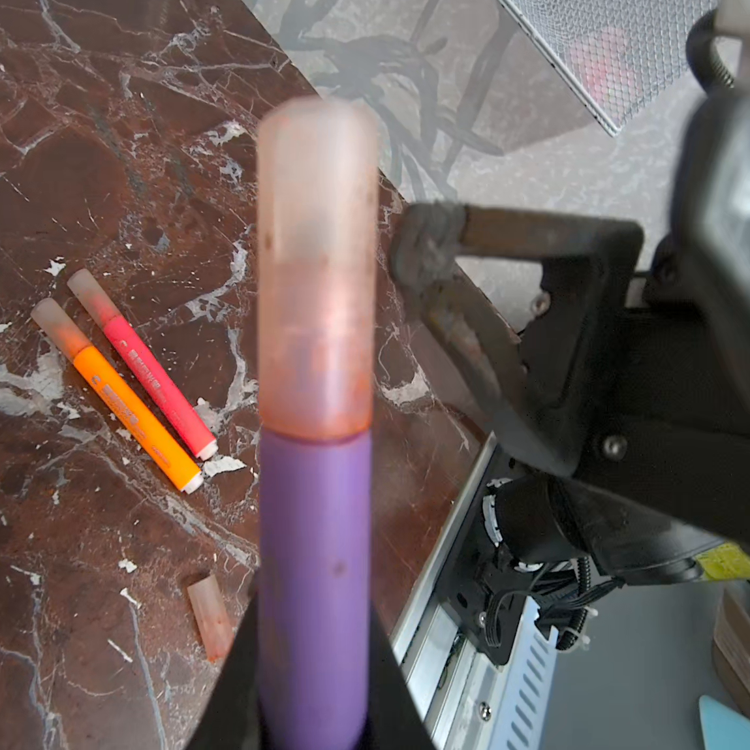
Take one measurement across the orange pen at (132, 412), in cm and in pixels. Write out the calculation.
Physical size ≈ 13.4 cm
Endpoints: (39, 303), (197, 488)
Size in pixels = √((197 − 39)² + (488 − 303)²) = 243 px
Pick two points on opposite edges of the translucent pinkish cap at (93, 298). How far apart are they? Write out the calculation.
Physical size ≈ 3.4 cm
Endpoints: (75, 274), (109, 319)
Size in pixels = √((109 − 75)² + (319 − 274)²) = 56 px
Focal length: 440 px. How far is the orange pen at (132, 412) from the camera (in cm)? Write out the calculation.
Depth = focal length × physical size / size in pixels = 440 × 13.4 / 243 = 24.3 cm
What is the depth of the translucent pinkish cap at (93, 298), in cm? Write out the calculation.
Depth = focal length × physical size / size in pixels = 440 × 3.4 / 56 = 26.7 cm
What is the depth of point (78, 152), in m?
0.33
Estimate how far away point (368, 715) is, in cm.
6.4
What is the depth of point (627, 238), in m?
0.12
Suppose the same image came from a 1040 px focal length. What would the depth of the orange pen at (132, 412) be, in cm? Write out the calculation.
Depth = focal length × physical size / size in pixels = 1040 × 13.4 / 243 = 57.3 cm
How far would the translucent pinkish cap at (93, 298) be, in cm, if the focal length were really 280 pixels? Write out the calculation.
Depth = focal length × physical size / size in pixels = 280 × 3.4 / 56 = 17.0 cm
